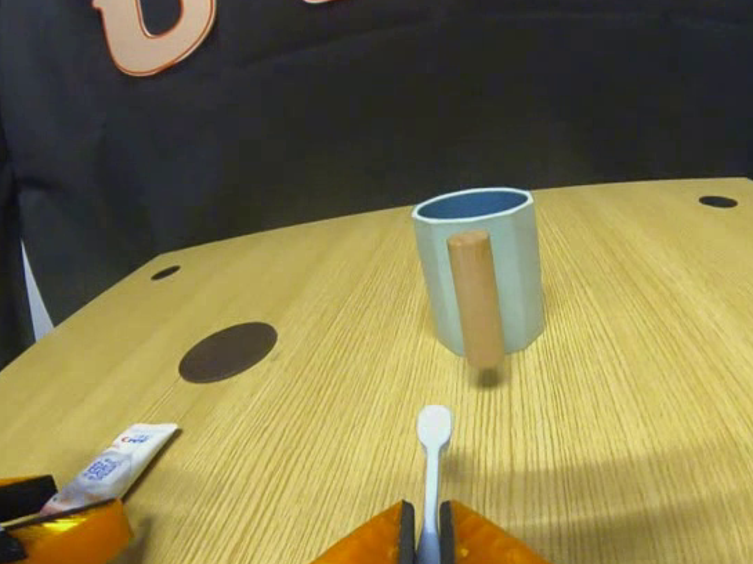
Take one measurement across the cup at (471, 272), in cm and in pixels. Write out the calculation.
Physical size ≈ 7.0 cm
Endpoints: (425, 278), (537, 264)
Size in pixels = sqrt((537 - 425)^2 + (278 - 264)^2) = 113 px
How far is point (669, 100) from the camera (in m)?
0.484
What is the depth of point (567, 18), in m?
0.431
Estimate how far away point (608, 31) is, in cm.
43.1
